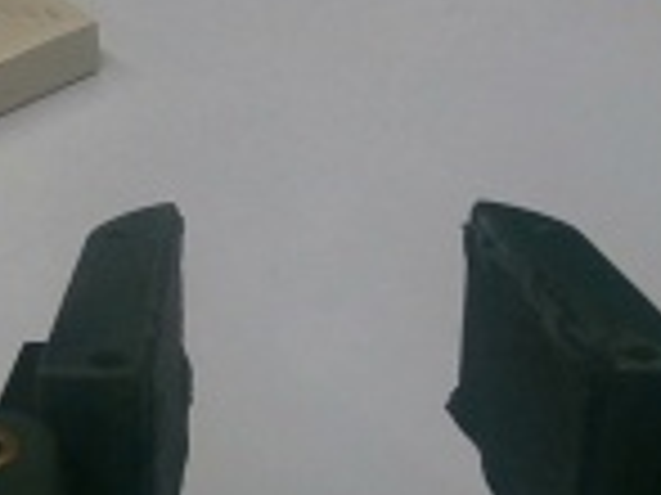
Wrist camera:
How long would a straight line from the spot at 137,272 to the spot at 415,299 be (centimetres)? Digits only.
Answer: 17.5
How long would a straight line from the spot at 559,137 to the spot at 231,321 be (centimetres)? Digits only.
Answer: 13.0
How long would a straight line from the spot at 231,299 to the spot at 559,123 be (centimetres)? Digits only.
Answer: 13.0
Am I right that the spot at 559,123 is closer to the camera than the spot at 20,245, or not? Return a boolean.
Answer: False
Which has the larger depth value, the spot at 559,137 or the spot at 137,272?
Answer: spot at 559,137
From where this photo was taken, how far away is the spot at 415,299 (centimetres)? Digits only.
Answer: 25.7
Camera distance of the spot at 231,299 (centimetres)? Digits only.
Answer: 25.0
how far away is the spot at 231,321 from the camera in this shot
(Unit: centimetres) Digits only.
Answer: 24.4
